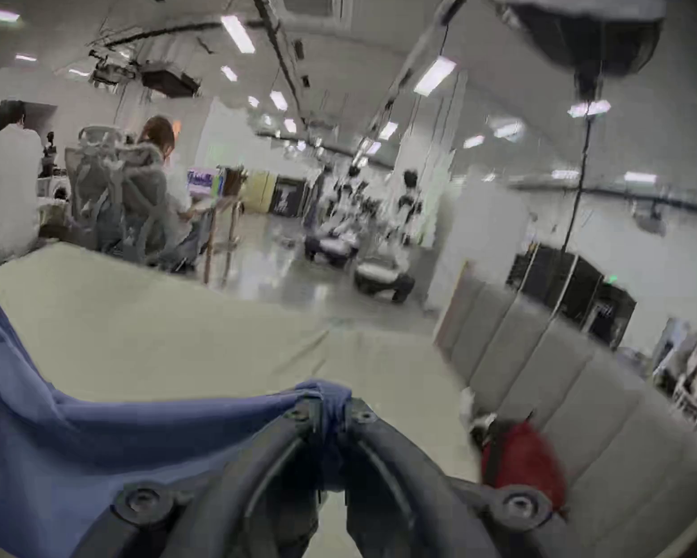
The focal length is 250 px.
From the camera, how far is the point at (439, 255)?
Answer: It's roughly 302 cm from the lens.
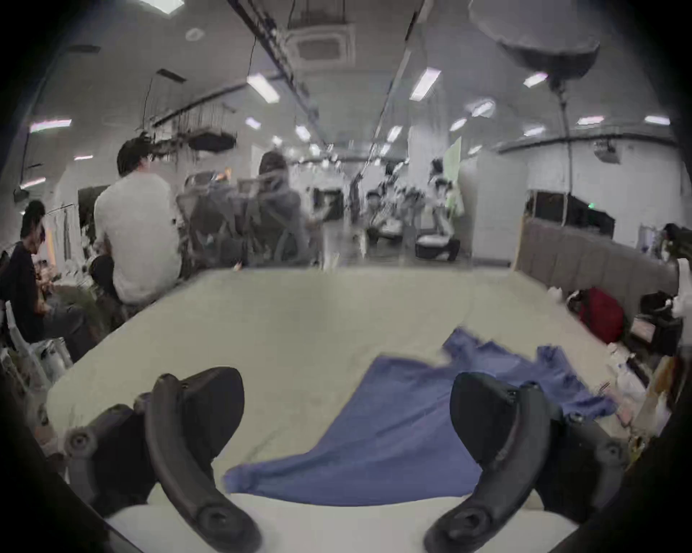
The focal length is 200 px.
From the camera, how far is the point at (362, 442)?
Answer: It's roughly 26 cm from the lens.
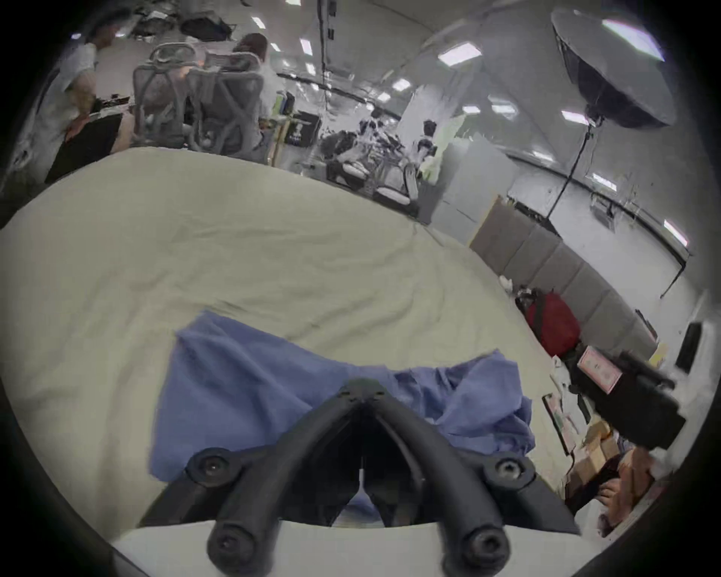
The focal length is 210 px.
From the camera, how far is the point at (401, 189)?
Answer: It's roughly 311 cm from the lens.
